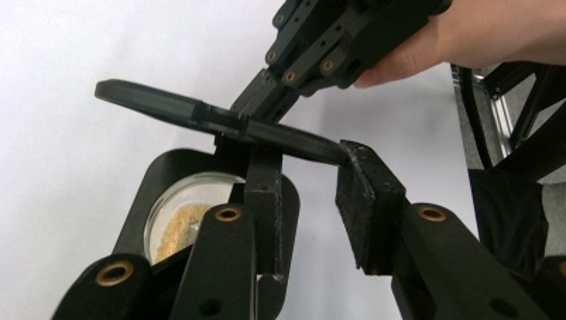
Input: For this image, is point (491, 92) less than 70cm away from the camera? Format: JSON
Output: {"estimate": false}
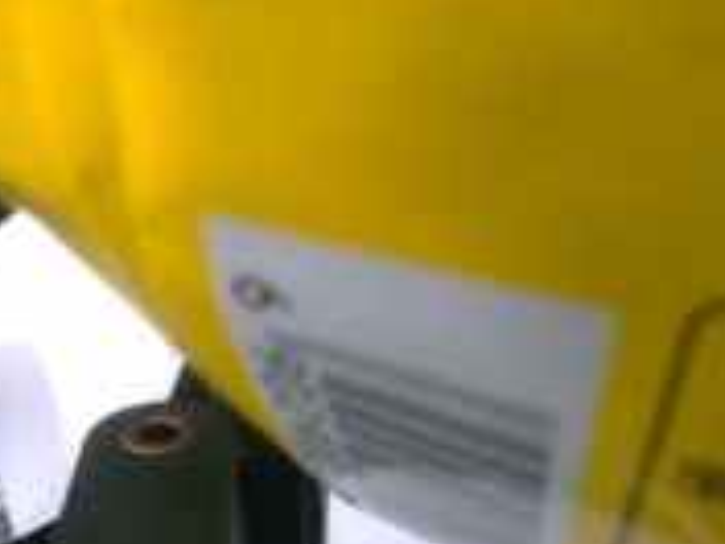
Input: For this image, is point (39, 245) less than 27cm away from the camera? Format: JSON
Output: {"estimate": false}
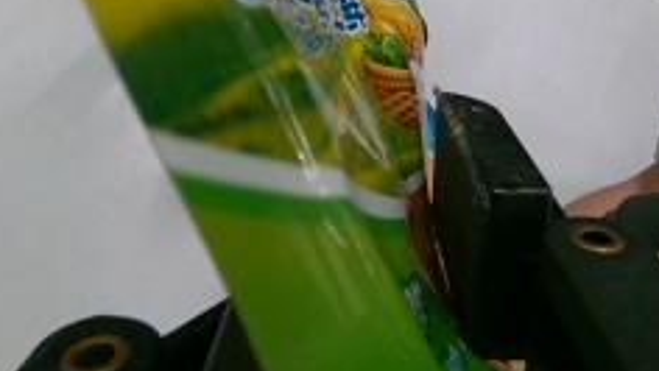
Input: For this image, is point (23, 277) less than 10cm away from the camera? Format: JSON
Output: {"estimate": false}
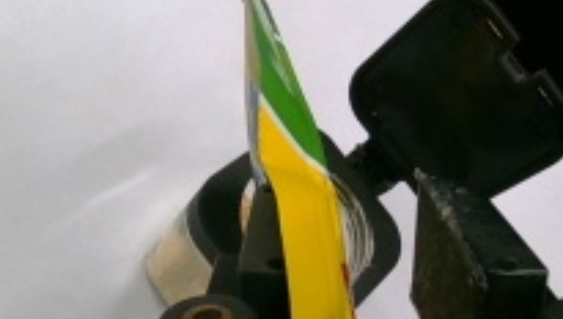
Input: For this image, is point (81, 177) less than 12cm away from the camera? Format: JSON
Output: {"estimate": false}
